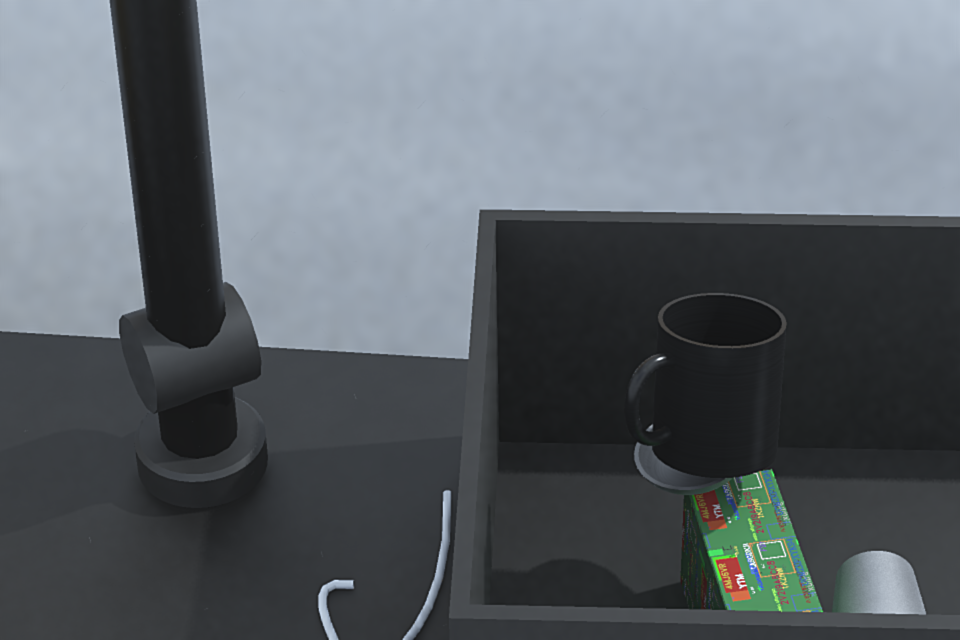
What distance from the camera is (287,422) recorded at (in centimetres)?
217.0

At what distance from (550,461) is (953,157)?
19.48 inches

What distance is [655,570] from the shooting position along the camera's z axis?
203.9cm

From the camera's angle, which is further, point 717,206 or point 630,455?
point 717,206

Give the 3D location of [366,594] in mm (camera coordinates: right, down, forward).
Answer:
(-82, 198, 2030)

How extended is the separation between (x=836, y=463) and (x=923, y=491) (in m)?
0.07

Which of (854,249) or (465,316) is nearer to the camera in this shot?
(854,249)

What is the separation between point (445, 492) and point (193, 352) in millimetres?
224

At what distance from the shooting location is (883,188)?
2.41m

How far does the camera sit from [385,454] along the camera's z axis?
7.023ft

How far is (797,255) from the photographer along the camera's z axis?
6.600ft

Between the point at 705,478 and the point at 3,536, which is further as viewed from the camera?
the point at 3,536

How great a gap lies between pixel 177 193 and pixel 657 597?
45.0 cm

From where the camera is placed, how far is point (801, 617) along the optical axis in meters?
1.71

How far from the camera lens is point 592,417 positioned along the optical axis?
2123mm

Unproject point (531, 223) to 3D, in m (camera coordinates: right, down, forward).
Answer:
(0.037, -0.069, 2.004)

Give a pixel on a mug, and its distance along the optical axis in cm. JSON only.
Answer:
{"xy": [713, 386], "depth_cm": 186.6}

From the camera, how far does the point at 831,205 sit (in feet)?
7.96
